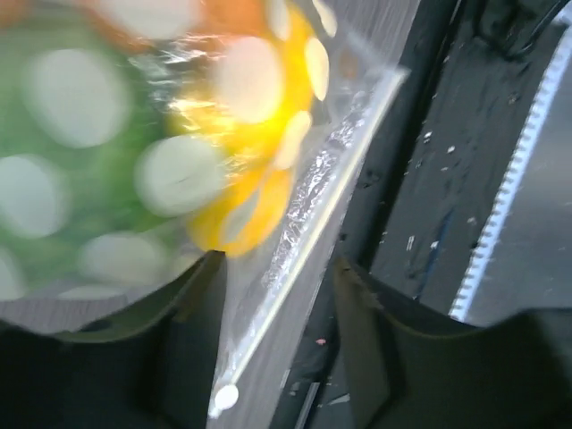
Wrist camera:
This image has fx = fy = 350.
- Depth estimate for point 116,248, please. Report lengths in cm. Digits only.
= 13.8
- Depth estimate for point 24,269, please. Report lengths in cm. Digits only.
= 13.5
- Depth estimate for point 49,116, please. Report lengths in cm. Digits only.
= 11.4
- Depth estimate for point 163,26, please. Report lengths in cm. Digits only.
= 11.6
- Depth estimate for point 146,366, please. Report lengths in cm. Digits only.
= 6.1
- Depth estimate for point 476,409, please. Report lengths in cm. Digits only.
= 4.6
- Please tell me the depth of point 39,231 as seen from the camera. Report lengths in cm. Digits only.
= 12.8
